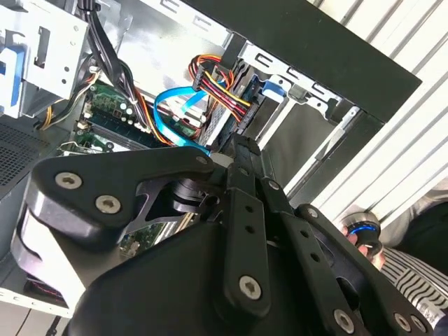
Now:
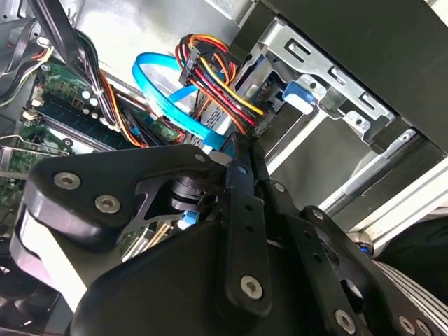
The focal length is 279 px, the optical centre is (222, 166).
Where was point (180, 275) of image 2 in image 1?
on the gripper
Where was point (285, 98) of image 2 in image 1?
[263, 93]
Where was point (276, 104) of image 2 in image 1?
[260, 98]
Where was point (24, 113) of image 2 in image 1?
[78, 123]
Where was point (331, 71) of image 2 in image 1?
[288, 71]
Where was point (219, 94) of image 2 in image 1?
[220, 95]
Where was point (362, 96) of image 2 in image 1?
[314, 86]
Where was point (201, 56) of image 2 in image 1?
[205, 70]
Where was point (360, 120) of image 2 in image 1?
[319, 103]
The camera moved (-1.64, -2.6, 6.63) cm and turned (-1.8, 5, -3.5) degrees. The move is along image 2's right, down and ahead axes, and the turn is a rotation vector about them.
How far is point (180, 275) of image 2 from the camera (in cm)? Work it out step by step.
Same point in image 1: it moves with the camera, so can't triangulate
Depth: about 6.6 cm
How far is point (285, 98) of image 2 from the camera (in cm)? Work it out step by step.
Same point in image 1: (263, 93)
Lens distortion: small
With the camera's turn undone = (263, 93) rotated by (1.8, -5, 3.5) degrees = (243, 86)
Parallax in x = 243 - 285 = -42 px
Pixels from centre = 243 - 222 = 21 px
Depth = (focal length * move right - pixels from centre * move ahead) / parallax = (279 * (-1.64) - 21 * 6.63) / (-42) = (-457.56 - 139.23) / (-42) = -596.79 / (-42) = 14.2 cm
